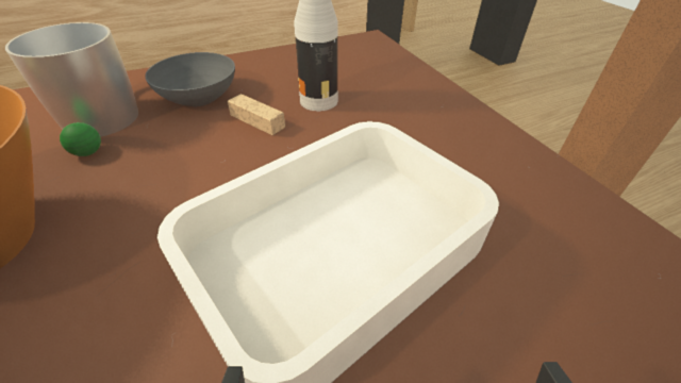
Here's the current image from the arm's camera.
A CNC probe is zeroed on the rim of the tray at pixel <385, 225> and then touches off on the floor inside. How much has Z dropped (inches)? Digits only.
1.3

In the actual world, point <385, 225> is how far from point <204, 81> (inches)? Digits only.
11.9

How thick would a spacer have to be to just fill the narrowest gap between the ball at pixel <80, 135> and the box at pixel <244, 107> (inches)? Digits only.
4.8

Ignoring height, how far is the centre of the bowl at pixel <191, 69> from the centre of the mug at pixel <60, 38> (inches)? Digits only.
4.0

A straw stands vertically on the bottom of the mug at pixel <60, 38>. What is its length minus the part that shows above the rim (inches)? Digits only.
3.2

